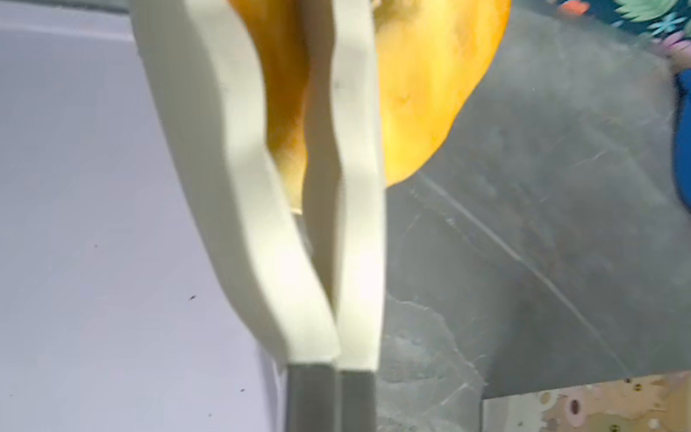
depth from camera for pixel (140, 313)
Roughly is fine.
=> Roughly 13 in from the viewpoint.
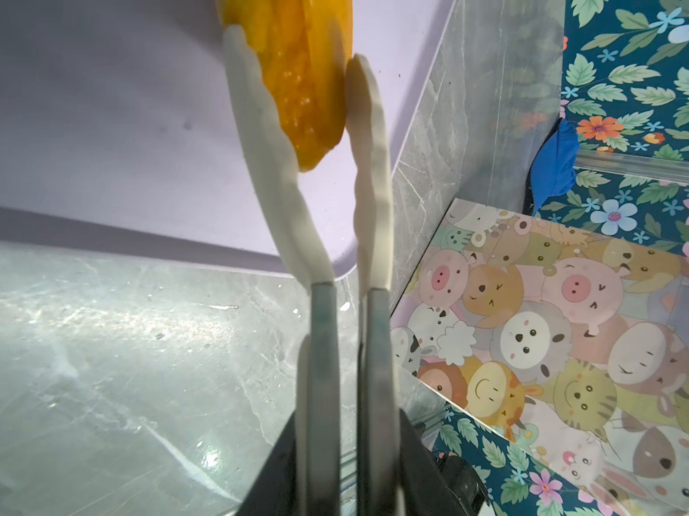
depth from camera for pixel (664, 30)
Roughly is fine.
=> Roughly 18 in from the viewpoint.
